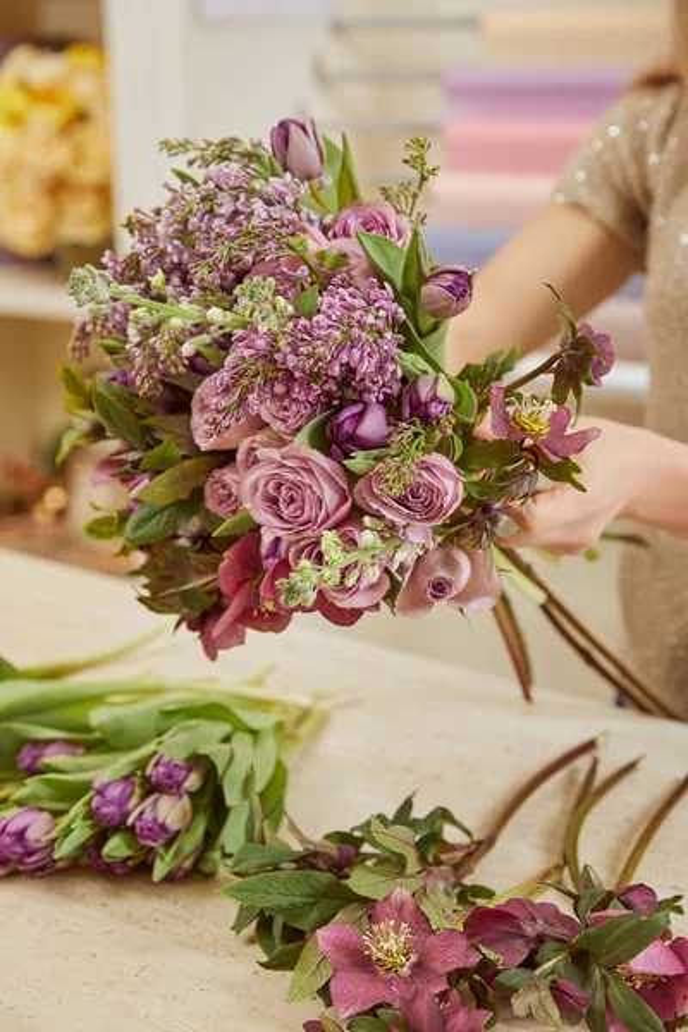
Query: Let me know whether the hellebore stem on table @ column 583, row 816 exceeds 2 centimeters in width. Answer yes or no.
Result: no
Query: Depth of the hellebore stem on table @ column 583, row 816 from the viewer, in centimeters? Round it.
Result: 133 centimeters
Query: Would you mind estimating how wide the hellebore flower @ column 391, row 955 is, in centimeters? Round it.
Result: 7 centimeters
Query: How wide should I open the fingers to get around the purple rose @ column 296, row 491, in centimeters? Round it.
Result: 6 centimeters
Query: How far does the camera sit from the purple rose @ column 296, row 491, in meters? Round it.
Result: 1.10 meters
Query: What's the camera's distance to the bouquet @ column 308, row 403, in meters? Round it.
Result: 1.10 meters
